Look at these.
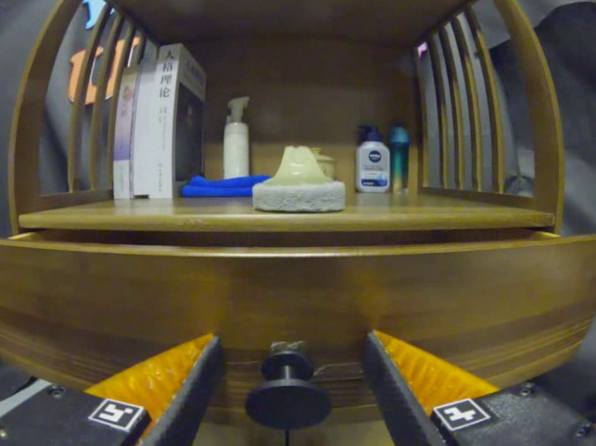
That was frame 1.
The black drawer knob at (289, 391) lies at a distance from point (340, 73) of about 593 mm.
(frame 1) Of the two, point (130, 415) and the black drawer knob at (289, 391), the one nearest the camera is point (130, 415).
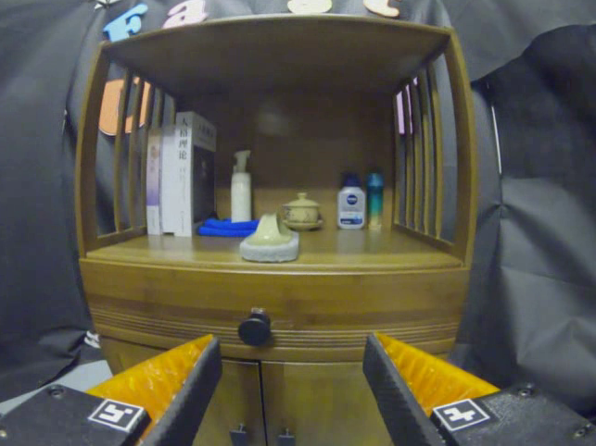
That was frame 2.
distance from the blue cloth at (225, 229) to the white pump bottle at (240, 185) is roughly 139 mm
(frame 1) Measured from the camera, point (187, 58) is 389 mm away.
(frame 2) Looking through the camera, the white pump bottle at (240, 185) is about 643 mm away.
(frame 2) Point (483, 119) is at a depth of 877 mm.
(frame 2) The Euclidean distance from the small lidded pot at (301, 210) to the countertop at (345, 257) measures 247 mm.
